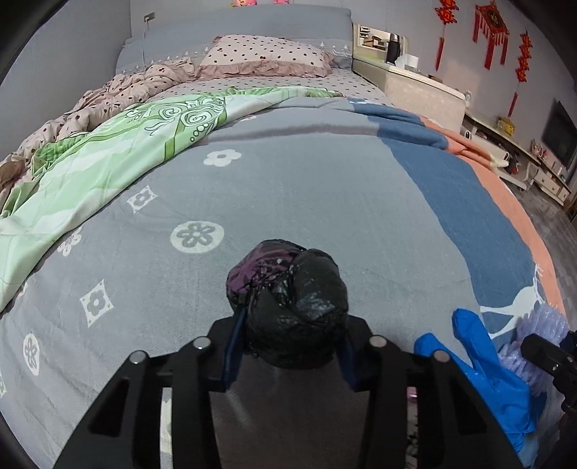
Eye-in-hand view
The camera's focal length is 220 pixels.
the point at (x=222, y=310)-the point at (x=404, y=170) closer to camera = the point at (x=222, y=310)
more remote of the point at (x=298, y=176) and the point at (x=127, y=340) = the point at (x=298, y=176)
z offset the point at (x=439, y=232) from the point at (x=216, y=361) = 10.1 centimetres
